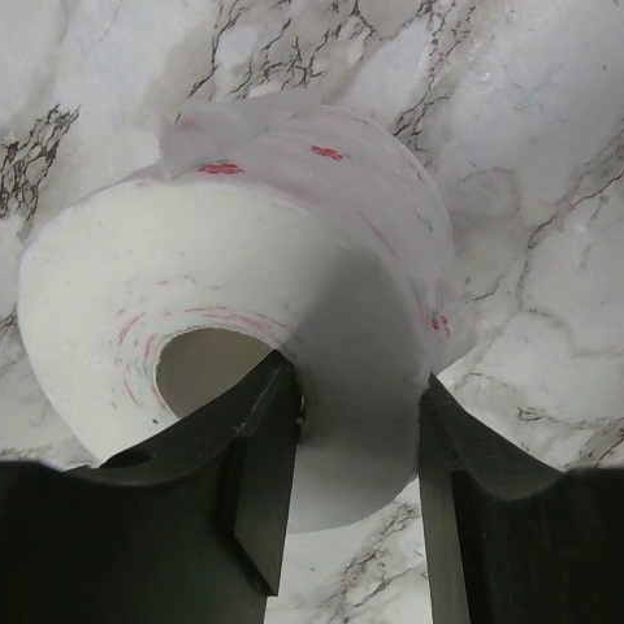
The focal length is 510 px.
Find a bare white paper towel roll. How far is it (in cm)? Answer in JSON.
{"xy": [285, 228], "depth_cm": 10.6}
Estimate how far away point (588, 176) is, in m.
0.223
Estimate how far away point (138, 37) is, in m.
0.220
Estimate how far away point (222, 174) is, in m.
0.108
